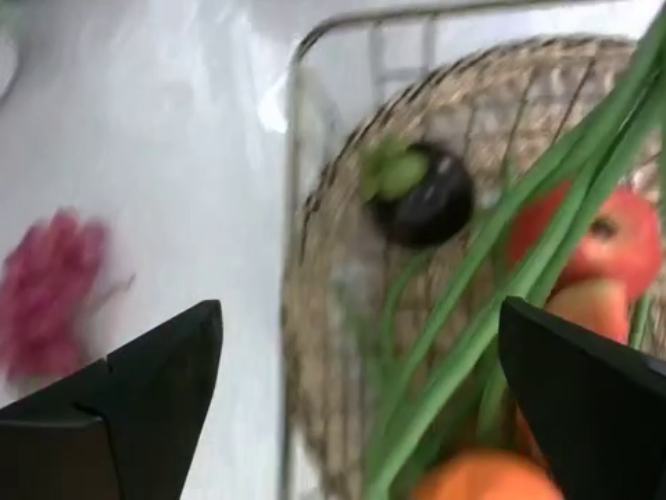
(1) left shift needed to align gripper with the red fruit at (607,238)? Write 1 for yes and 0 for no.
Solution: 0
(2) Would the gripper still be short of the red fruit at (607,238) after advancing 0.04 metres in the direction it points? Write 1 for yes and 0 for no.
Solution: 1
